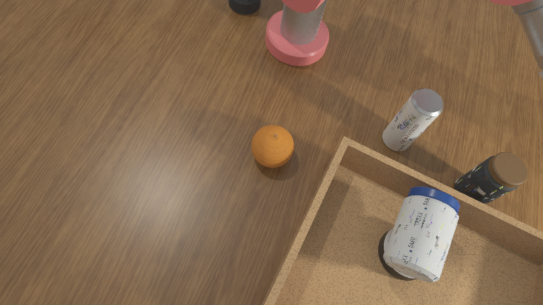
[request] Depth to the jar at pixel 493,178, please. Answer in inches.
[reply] roughly 23.7 in
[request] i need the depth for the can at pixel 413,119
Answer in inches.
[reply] roughly 24.6 in
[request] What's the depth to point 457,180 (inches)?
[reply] roughly 27.5 in
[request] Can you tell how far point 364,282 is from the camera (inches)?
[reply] roughly 23.9 in
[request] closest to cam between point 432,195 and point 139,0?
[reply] point 432,195
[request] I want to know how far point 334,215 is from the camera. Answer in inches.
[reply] roughly 25.5 in
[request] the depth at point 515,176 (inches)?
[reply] roughly 23.2 in
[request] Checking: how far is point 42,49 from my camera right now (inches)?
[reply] roughly 28.8 in
